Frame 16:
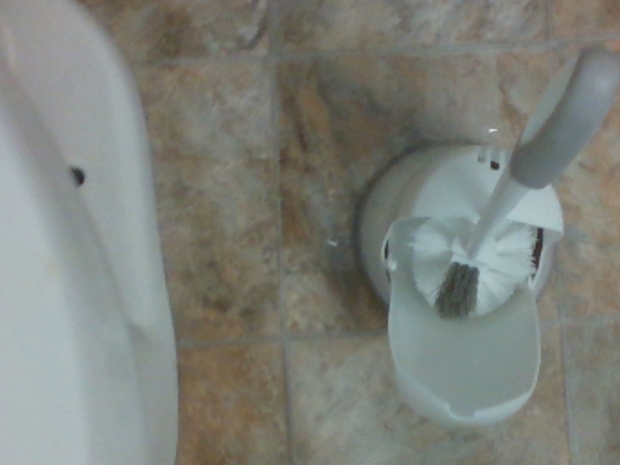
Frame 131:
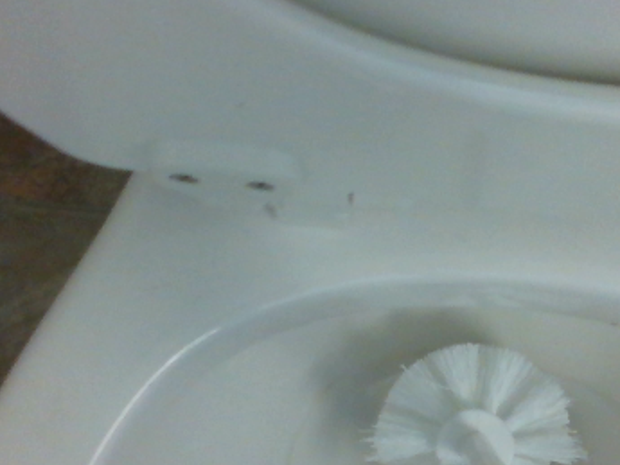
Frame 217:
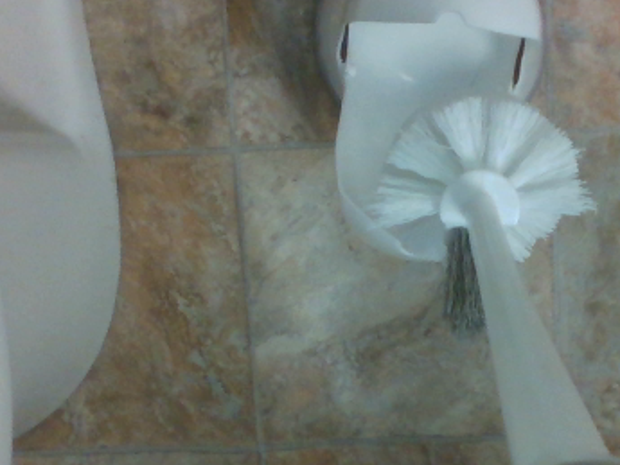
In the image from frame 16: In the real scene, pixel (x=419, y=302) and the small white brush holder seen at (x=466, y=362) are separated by 4.9 cm, point to point.
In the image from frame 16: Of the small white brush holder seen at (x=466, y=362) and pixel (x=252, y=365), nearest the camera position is the small white brush holder seen at (x=466, y=362).
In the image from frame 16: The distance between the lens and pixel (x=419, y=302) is 65.3 cm.
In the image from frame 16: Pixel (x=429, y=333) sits 63.9 cm from the camera.
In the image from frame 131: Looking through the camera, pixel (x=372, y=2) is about 23.0 cm away.
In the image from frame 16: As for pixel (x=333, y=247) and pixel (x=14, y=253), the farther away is pixel (x=333, y=247).
